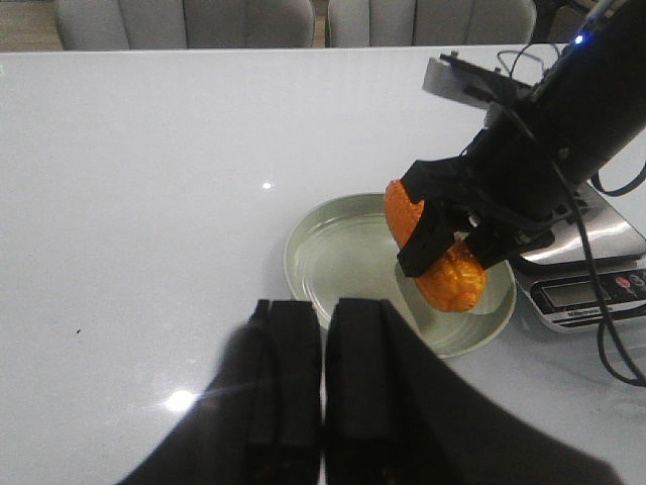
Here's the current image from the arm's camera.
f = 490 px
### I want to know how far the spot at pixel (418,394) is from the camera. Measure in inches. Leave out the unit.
3.0

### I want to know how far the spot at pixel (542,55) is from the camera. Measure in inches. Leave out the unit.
36.7

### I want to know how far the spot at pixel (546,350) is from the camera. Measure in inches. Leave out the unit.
15.8

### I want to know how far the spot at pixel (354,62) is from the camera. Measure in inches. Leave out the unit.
32.9

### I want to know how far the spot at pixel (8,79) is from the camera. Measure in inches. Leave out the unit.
26.9

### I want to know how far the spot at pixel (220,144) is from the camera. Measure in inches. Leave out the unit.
23.6

